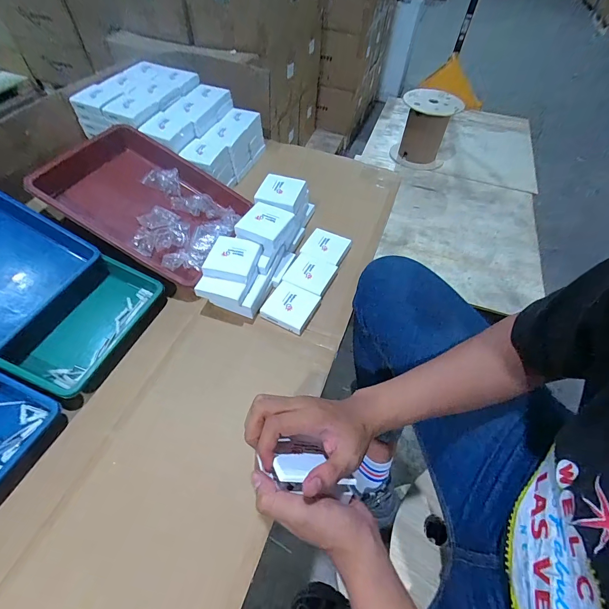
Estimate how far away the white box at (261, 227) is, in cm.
63.4
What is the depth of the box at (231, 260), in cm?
60.4
